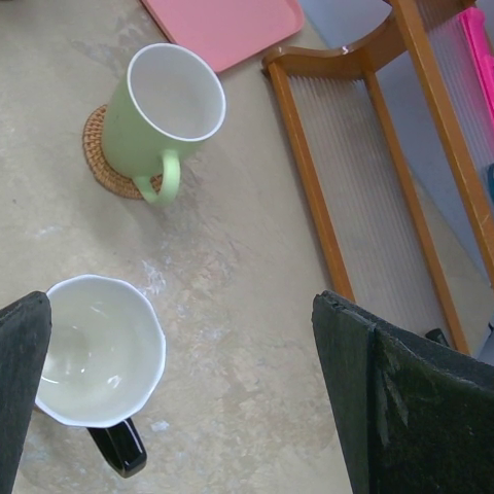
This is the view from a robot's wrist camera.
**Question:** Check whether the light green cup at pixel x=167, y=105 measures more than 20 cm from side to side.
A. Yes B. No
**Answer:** B

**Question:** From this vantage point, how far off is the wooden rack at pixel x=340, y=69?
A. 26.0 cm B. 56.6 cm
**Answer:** B

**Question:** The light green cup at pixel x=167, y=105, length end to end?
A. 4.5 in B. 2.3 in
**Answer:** A

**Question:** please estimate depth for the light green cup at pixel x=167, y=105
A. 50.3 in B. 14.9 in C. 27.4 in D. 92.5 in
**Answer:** B

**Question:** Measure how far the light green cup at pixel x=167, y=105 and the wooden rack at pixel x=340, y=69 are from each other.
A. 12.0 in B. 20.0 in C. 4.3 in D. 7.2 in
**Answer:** A

